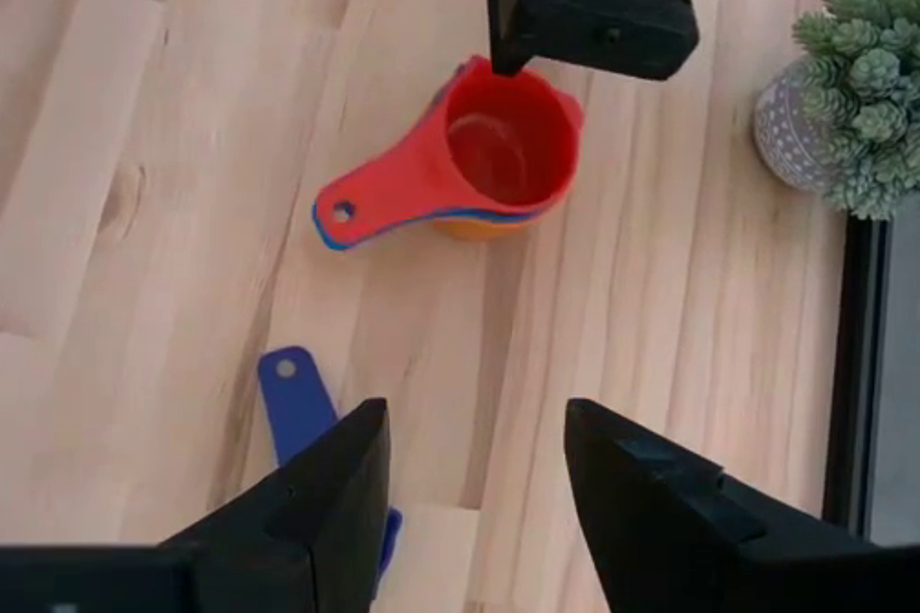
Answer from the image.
Question: Measure how far the red cup sits above or below the gripper's centerline in the wrist view. Use a full sentence.
Answer: Aligning the fingers with the red cup, as seen in the wrist camera, takes a vertical move of 17 mm up.

Question: Measure how far the green spiky plant sits above or below the gripper's centerline in the wrist view. Use a full sentence.
Answer: Aligning the fingers with the green spiky plant, as seen in the wrist camera, takes a vertical move of 73 mm up.

Question: How far must you still advance to be level with the red cup? Use a full sentence.
Answer: Measured along the approach axis, the fingertips are short of the red cup by 254 mm.

Question: Operator check: the green spiky plant left or right of TCP? Use a full sentence.
Answer: To grasp the green spiky plant, the jaws have to slide right.

